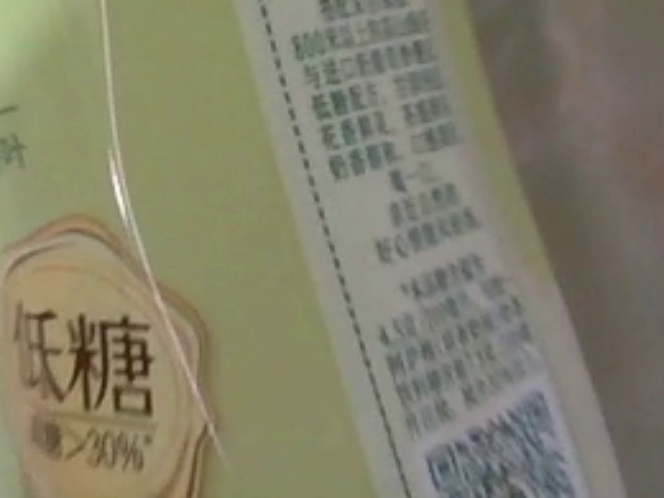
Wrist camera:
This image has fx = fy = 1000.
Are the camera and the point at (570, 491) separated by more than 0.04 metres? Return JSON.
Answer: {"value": true}
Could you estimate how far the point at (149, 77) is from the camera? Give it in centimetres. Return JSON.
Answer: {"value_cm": 7.8}
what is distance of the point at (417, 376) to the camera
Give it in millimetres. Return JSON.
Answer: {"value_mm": 82}
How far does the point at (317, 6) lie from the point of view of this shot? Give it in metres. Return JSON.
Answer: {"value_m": 0.080}
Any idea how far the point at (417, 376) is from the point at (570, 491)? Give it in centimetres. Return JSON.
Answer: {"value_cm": 2.0}
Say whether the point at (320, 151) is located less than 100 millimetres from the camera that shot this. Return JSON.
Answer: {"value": true}
